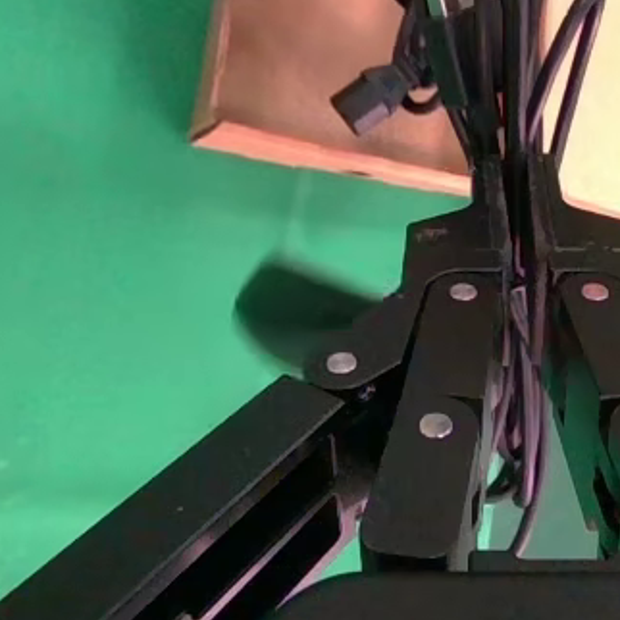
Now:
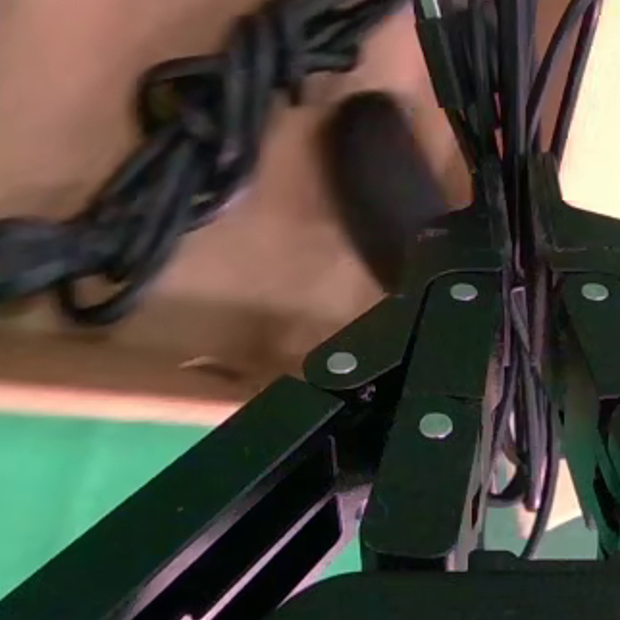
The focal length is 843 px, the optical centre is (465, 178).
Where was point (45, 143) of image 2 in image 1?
[253, 43]
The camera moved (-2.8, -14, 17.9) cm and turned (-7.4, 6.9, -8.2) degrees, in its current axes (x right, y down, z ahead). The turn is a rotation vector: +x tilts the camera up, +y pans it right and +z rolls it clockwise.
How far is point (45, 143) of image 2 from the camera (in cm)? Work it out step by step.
Same point in image 1: (253, 43)
Lens distortion: small
Without the rotation = (253, 43) rotated by (7.4, -6.9, 8.2) degrees = (164, -118)
Shift in y = -118 - 143 = -261 px
Pixels from centre = -118 - 178 = -296 px
Depth = (focal length × move down - pixels from centre × move ahead) / shift = (843 × (-14) - (-296) × 17.9) / (-261) = (-11802 - (-5298.4)) / (-261) = -6503.6 / (-261) = 24.9 cm
